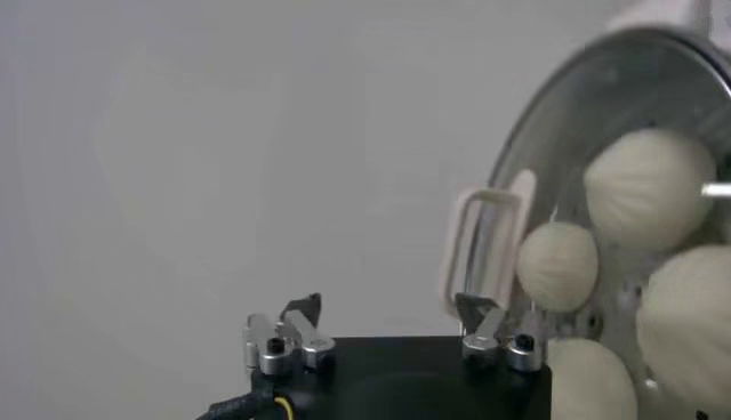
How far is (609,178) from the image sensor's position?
23.7 cm

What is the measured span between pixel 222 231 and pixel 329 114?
0.227m

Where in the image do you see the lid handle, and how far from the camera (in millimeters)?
[486, 247], 366 millimeters

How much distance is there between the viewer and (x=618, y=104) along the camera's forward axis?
25.7 centimetres

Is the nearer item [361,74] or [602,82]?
[602,82]

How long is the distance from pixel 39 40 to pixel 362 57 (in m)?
0.447

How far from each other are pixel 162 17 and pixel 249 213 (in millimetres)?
298

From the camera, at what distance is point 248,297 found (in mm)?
546

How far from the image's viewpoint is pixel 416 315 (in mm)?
555

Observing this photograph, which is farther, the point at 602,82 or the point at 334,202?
the point at 334,202

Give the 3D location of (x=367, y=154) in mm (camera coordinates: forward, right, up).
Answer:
(538, -3, 84)

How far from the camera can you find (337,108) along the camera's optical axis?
533 millimetres

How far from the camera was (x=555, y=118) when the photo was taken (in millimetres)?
299

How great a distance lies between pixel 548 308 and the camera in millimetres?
311

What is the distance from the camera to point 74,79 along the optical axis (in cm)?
51.9

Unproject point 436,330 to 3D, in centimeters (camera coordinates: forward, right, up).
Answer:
(55.5, 10.0, -17.3)

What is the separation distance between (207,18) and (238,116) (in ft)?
0.465

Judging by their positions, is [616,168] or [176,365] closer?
[616,168]
